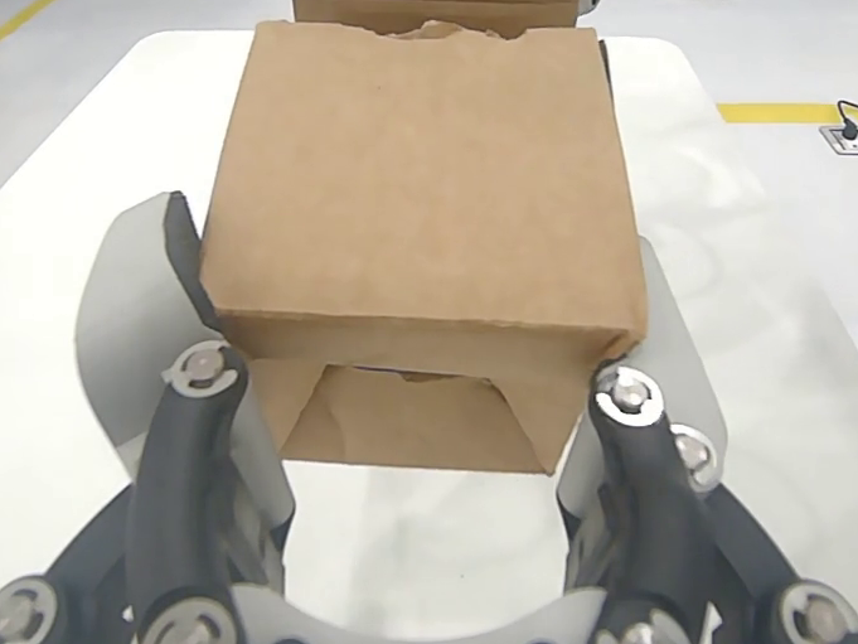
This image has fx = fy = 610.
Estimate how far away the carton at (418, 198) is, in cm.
11.3
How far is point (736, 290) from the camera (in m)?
0.377
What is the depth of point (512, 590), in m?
0.251
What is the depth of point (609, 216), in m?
0.109
